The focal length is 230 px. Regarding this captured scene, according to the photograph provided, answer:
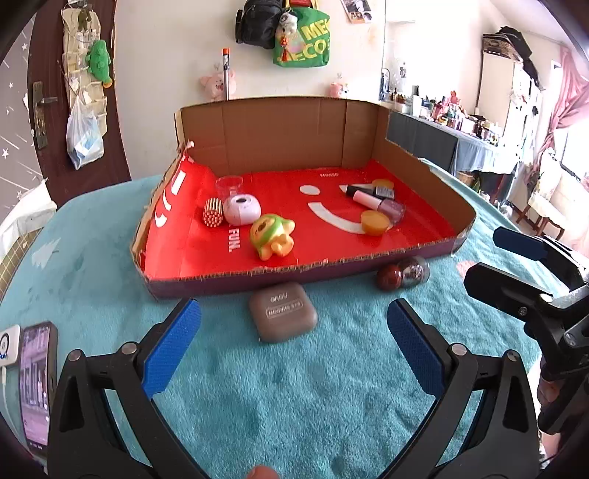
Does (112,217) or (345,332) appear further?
(112,217)

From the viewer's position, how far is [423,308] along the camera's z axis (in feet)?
0.625

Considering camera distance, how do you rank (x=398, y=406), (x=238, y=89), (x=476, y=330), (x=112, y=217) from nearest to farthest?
1. (x=398, y=406)
2. (x=476, y=330)
3. (x=112, y=217)
4. (x=238, y=89)

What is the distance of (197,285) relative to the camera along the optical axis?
17.2cm

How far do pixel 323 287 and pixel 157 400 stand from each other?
0.180 meters

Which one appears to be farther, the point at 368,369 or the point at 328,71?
the point at 328,71

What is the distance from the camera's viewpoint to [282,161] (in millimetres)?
394

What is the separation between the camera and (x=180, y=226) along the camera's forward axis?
239 mm

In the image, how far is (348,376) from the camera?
0.144m

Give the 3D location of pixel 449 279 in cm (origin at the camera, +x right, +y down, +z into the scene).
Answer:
(18.5, 5.2, 21.7)

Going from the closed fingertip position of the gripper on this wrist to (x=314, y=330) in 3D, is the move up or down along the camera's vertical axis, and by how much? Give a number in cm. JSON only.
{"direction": "down", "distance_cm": 4.4}

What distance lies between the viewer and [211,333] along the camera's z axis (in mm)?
168

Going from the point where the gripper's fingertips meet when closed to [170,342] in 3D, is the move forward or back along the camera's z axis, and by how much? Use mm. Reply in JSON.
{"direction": "back", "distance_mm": 55}

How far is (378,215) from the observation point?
27.5 cm

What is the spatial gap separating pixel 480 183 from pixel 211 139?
2367mm

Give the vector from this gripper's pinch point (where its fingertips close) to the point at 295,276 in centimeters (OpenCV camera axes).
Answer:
(0.3, 0.0, 5.8)

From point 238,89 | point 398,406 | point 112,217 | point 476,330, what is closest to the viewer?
point 398,406

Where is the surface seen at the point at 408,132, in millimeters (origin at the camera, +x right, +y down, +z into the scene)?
(776, -685, 1261)

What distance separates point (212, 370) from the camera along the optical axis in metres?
0.142

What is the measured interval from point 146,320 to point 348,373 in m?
0.180

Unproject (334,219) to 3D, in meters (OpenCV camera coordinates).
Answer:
(0.055, -0.021, 0.292)

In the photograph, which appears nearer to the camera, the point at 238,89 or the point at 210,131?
the point at 210,131

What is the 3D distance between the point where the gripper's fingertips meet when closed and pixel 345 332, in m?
0.079

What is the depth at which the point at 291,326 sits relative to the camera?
0.163 m

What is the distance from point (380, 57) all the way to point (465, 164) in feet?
3.055

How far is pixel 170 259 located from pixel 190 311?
0.406ft

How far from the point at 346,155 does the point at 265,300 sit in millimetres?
333
